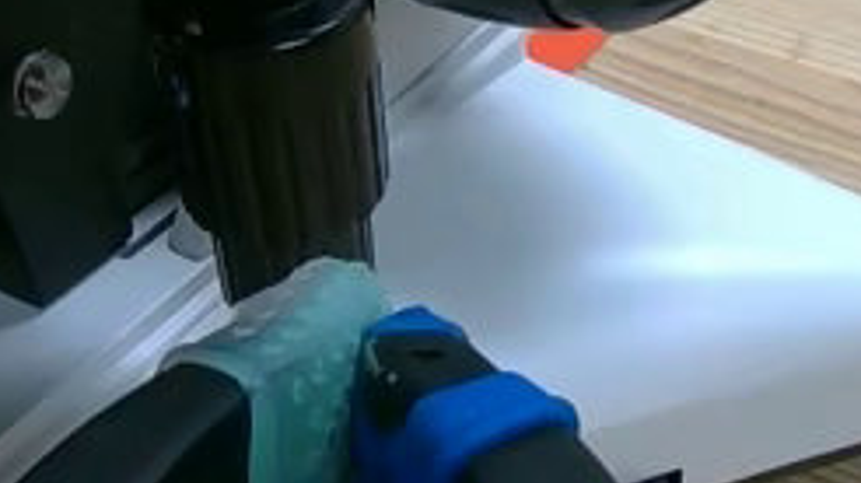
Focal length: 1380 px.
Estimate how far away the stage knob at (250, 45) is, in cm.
16.4
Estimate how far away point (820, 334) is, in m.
0.25
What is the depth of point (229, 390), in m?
0.11
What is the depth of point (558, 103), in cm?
26.9
